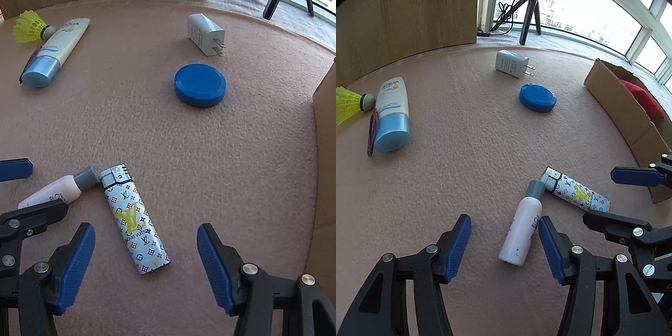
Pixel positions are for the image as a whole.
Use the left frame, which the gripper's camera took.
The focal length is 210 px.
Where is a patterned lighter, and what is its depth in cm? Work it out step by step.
Pixel: (134, 219)
Opposite edges: (118, 225), (147, 212)
Apparent size = sqrt((147 - 118)^2 + (225 - 212)^2) = 32 px
Physical size: about 2.2 cm
Distance = focal length * physical size / apparent size = 210 * 2.2 / 32 = 14.4 cm
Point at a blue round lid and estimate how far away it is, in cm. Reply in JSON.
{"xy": [200, 85], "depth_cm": 17.3}
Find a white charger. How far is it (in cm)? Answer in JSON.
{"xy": [203, 29], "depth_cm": 17.8}
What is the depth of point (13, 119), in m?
0.207
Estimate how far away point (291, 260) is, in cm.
12.3
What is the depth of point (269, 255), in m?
0.128
